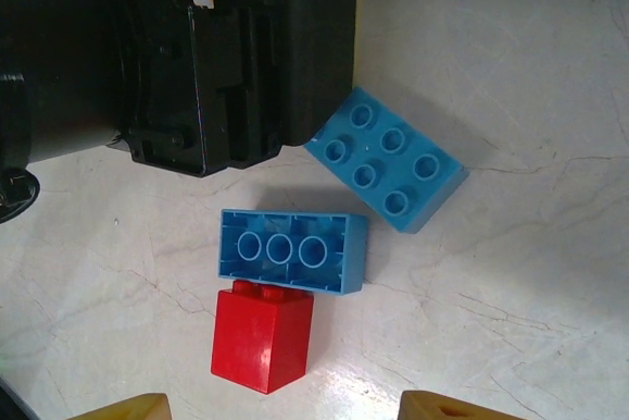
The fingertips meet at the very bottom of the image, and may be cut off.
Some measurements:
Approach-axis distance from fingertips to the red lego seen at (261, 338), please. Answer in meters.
approx. 0.075 m
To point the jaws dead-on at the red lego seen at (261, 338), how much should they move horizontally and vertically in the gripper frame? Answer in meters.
left 0.008 m, down 0.036 m
